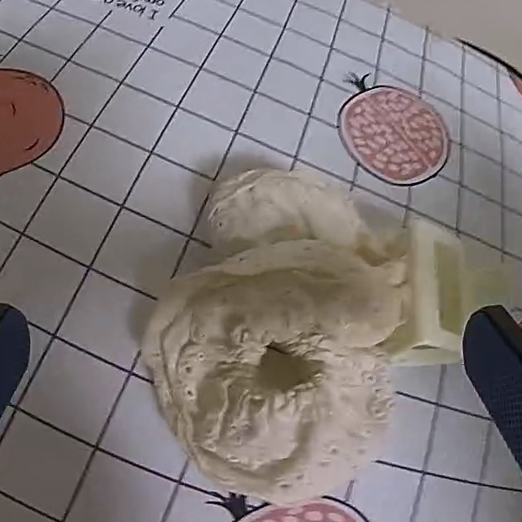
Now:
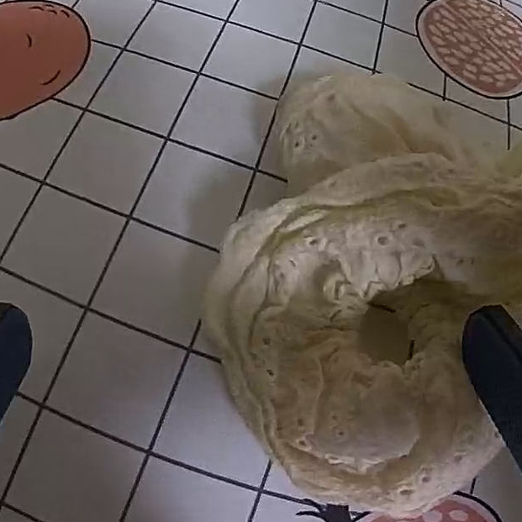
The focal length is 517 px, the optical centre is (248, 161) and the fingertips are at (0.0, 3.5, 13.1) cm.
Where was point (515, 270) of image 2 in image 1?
[381, 333]
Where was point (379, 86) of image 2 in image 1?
[292, 181]
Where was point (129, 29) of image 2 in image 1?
[97, 107]
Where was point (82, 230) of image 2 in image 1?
[53, 275]
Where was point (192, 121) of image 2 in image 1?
[143, 193]
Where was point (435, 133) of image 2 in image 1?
[334, 220]
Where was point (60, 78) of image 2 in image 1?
[38, 146]
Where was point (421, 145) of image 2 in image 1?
[318, 231]
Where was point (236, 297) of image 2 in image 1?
[167, 335]
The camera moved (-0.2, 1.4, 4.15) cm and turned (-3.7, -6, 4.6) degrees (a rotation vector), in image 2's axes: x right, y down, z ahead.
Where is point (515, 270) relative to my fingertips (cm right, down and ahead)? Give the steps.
In image 1: (381, 333)
Lens distortion: too large to triangulate
Estimated depth ≈ 11.3 cm
Right of the camera ≈ 6.6 cm
Down from the camera ≈ 2.7 cm
From the fingertips = (right, down, depth) - fingertips = (6.6, 2.7, 11.3) - (0.0, 3.5, 13.1) = (6.6, -0.8, -1.8) cm
Would the fingertips close on that exact spot? no
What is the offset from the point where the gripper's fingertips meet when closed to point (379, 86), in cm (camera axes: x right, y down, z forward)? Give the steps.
In image 1: (292, 181)
Lens distortion: small
Without the rotation = (292, 181) rotated by (3.7, 6, -4.6) degrees = (347, 142)
Disparity in y = 142 - 86 = 56 px
Pixels from centre = 142 - 161 = -19 px
Depth = (focal length × move down - pixels from centre × move ahead) / disparity = (517 × 1.4 - (-19) × 4.15) / 56 = (723.8 - (-78.85)) / 56 = 802.65 / 56 = 14.3 cm
Right of the camera = (x - centre x) × depth / focal length = (379 - 248) × 14.3 / 517 = 3.6 cm
Down from the camera = (y - centre y) × depth / focal length = (86 - 161) × 14.3 / 517 = -2.1 cm
From the fingertips = (right, down, depth) - fingertips = (3.6, -2.1, 14.3) - (0.0, 3.5, 13.1) = (3.6, -5.6, 1.2) cm
Would the fingertips close on that exact spot? no
